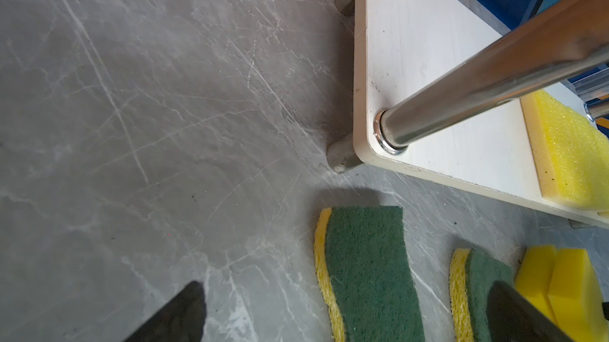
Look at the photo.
Question: With respect to the camera, is the yellow sponge at (580, 178) moved farther or closer when it's brought to the green sponge at (362, 268)? Return JSON.
Answer: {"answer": "closer"}

Question: Is the yellow sponge at (580, 178) over to the right of my hand? Return JSON.
Answer: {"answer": true}

Question: To line up with the green sponge at (362, 268), should the gripper sidestep left or right? Return JSON.
Answer: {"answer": "right"}

Question: On screen, must the green sponge at (362, 268) move down or up to reach the yellow sponge at (580, 178)? Return JSON.
Answer: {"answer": "up"}

